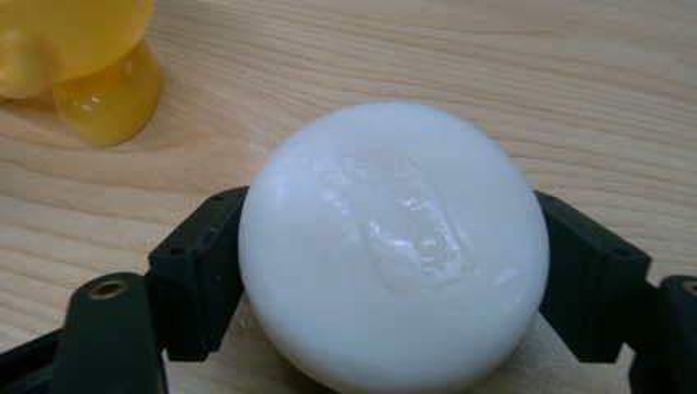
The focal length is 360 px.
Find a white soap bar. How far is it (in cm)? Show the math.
Location: (395, 250)
Opposite edges: (240, 247), (546, 247)
Size in the image = 546 - 240 = 306 px
Physical size: about 5.5 cm
Distance = focal length * physical size / size in the image = 360 * 5.5 / 306 = 6.5 cm
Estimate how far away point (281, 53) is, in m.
0.146
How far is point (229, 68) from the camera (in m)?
0.143
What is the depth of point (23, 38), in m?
0.082
